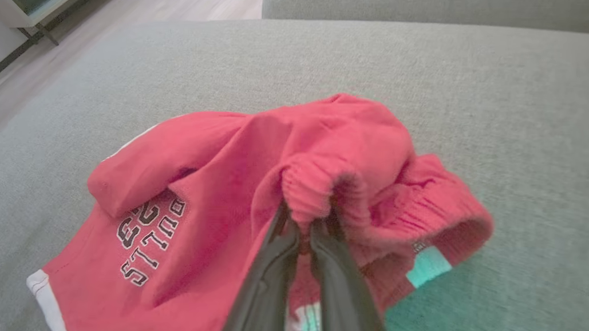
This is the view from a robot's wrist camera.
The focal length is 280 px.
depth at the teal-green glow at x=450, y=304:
13 cm.
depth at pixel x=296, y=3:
49 cm.
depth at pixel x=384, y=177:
10 cm.
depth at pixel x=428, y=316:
13 cm.
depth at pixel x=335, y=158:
10 cm.
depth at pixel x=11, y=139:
37 cm.
